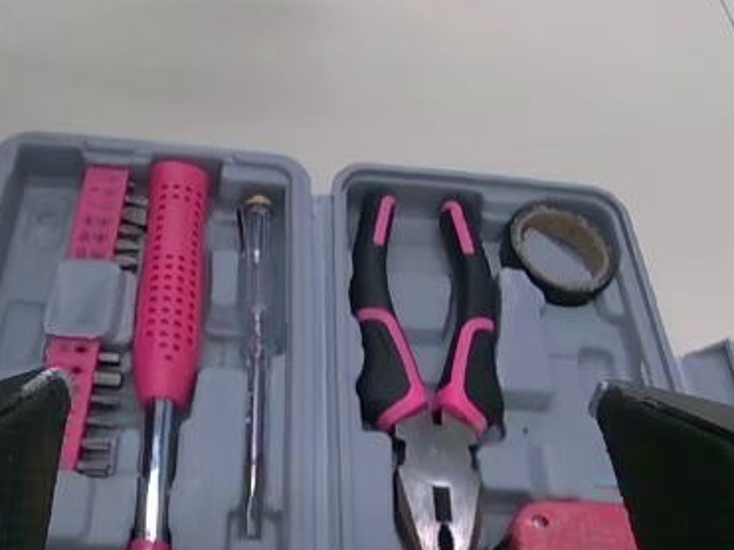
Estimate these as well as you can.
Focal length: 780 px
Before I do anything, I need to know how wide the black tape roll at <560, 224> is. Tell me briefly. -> About 43 millimetres across.
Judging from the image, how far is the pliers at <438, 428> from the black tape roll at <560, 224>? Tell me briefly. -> Looks like 113 millimetres.
